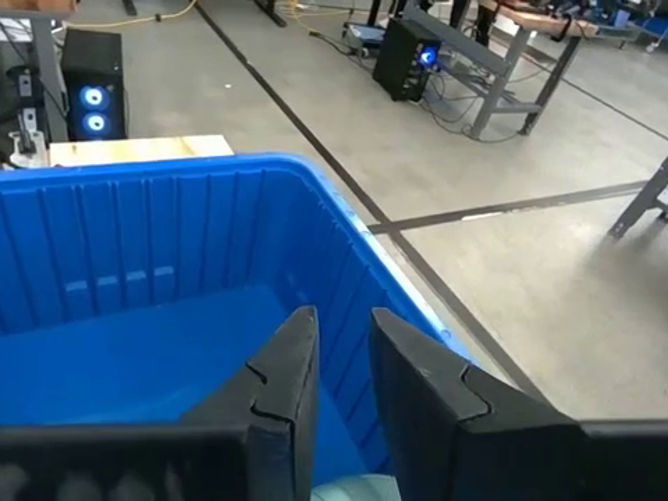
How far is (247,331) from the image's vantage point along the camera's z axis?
568mm

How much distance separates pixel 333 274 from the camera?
489 mm

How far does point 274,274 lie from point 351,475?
263 millimetres

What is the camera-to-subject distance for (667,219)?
3.086 metres

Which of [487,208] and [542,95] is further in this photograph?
[542,95]

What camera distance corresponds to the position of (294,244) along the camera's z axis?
0.557m

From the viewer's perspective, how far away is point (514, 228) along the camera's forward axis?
8.613 ft

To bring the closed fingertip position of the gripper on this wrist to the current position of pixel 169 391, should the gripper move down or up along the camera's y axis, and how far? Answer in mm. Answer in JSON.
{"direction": "down", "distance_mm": 135}

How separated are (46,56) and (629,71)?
633.3cm

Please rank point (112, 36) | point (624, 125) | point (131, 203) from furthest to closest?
point (624, 125), point (112, 36), point (131, 203)

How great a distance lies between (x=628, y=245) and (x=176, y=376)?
2963 mm

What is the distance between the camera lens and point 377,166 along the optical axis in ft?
9.055

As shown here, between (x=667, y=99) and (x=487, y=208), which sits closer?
(x=487, y=208)

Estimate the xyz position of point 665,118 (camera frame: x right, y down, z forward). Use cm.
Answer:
(329.3, -130.8, 465.0)

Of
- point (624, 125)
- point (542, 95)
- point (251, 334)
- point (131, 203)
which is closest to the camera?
point (131, 203)

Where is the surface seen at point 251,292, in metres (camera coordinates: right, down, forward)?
(-0.113, 0.057, 0.614)

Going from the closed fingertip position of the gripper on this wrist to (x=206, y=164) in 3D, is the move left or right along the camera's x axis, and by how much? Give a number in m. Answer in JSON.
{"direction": "left", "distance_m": 0.141}

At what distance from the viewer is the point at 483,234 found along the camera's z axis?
2499 millimetres

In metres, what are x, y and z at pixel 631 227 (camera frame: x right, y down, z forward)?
(1.850, -0.144, 2.918)

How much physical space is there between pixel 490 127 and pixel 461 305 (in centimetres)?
211.2

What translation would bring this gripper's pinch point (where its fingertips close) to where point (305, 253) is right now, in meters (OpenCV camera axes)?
(-0.039, -0.014, 0.426)

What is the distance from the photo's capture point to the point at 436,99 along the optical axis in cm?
369.1

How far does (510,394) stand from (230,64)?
377.0 centimetres

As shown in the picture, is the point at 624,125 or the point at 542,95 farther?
the point at 624,125

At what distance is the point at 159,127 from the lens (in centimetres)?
253.0

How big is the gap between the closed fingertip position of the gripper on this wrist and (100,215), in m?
0.418

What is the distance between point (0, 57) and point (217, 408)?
9.289ft
